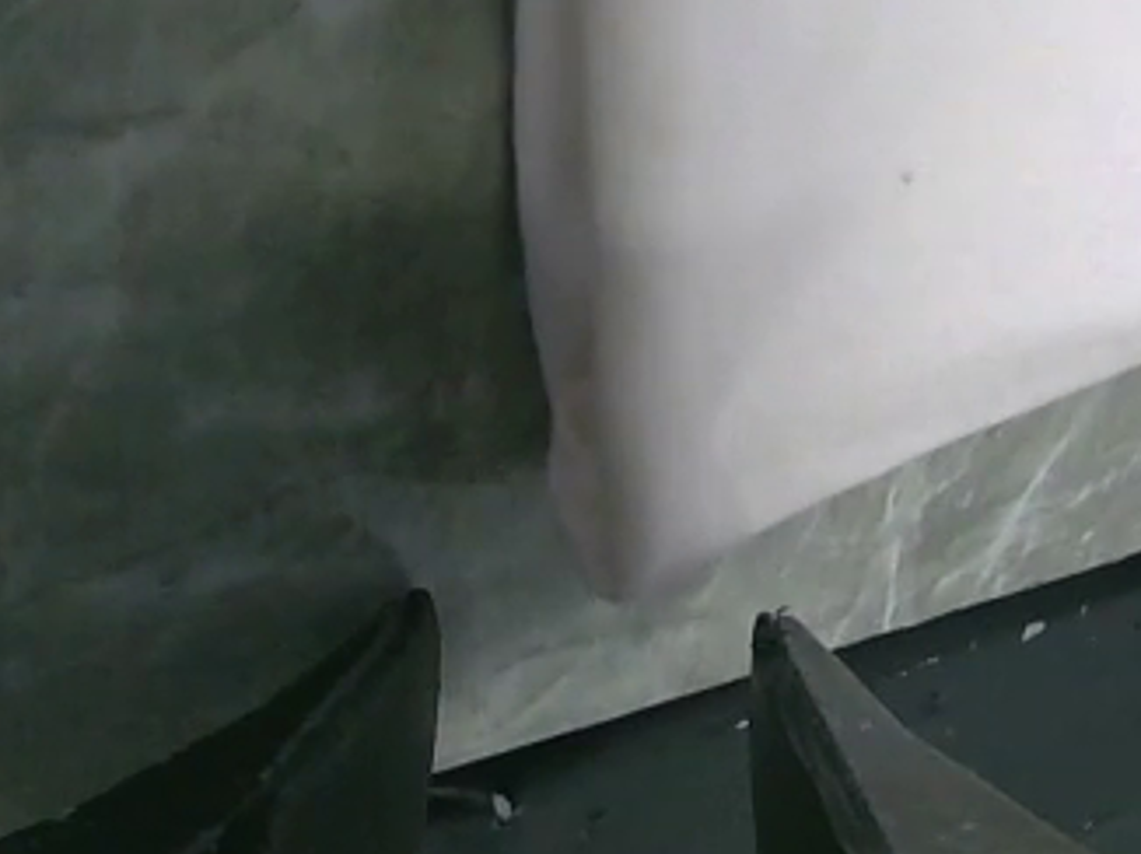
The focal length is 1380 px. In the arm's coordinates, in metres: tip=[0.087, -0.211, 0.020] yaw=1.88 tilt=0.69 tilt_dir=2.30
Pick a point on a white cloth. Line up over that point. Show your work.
White cloth: at (1037, 8)
Spot straight below the gripper: (527, 574)
Offset right in the image ~ 0.055 m
Offset up in the image ~ 0.059 m
Image right, in the arm's axes = (cos(yaw), sin(yaw)) = (cos(1.88), sin(1.88)) = (-0.304, 0.953)
Image up, in the arm's axes = (-sin(yaw), cos(yaw)) = (-0.953, -0.304)
Move = offset right * image right + offset up * image up = 0.055 * (-0.304, 0.953) + 0.059 * (-0.953, -0.304) = (-0.073, 0.034) m
New position = tip + move = (0.087, -0.211) + (-0.073, 0.034) = (0.014, -0.177) m
Length of the move = sqrt((-0.073)**2 + 0.034**2) = 0.081 m
Lined up already (within 0.02 m)? 0.081 >= 0.02, so no
